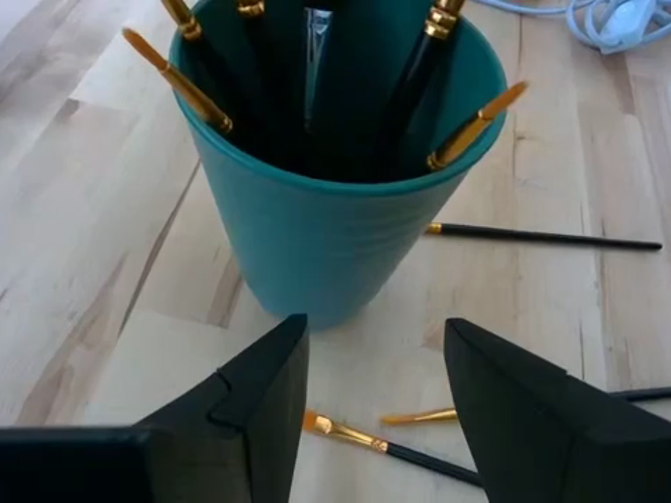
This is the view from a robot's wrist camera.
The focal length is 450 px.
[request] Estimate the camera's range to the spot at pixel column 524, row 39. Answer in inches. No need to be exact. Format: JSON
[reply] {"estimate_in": 13}
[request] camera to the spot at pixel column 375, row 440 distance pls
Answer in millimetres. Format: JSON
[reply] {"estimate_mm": 183}
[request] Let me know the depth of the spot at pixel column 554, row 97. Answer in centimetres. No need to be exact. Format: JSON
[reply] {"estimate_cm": 31}
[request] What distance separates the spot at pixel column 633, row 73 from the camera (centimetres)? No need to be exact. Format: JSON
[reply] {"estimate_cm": 33}
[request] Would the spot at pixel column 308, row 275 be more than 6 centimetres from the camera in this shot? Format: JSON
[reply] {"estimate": true}
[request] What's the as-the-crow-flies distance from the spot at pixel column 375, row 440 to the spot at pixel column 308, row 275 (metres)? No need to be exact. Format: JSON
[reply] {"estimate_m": 0.08}
